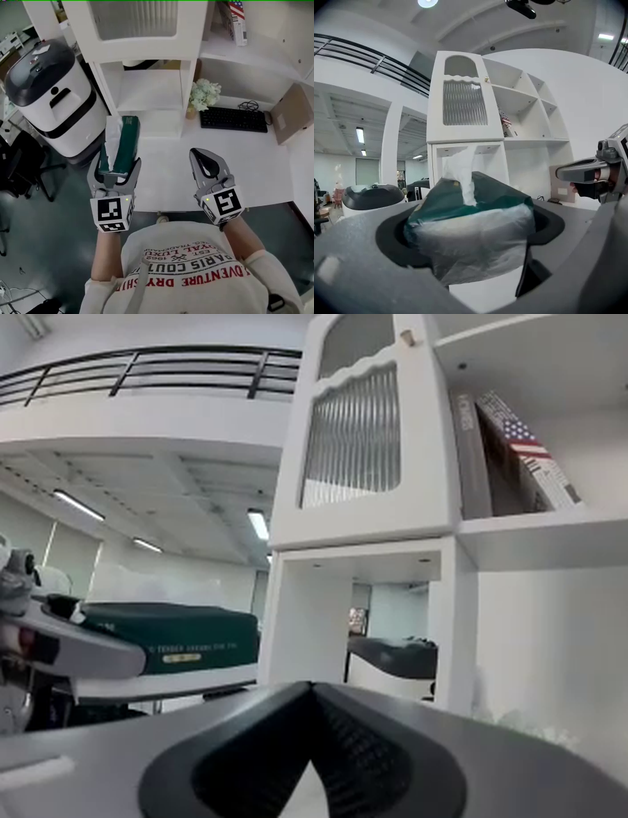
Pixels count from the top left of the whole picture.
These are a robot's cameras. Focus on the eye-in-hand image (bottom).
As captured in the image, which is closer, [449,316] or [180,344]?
[449,316]

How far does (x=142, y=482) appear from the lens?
2.985 m

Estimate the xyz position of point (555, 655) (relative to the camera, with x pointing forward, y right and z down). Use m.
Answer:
(0.689, 0.795, 0.303)

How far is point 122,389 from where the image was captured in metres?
2.103

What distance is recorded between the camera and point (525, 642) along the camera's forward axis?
30.60 inches

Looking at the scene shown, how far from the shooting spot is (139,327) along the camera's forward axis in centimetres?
222.0

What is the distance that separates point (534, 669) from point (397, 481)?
0.892 m

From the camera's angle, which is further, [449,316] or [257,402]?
[257,402]

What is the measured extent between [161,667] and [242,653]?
76 mm

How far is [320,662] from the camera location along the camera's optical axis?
0.512m

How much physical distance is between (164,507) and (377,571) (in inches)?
163.18

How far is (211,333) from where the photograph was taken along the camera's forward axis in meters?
2.291

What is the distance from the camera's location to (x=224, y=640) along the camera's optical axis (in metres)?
0.228

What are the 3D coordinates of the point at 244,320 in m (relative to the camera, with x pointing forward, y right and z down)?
(2.368, -0.811, -2.839)

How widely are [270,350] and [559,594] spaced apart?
3.057 m

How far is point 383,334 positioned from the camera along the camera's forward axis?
393 millimetres

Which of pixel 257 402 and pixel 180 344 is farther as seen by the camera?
pixel 180 344
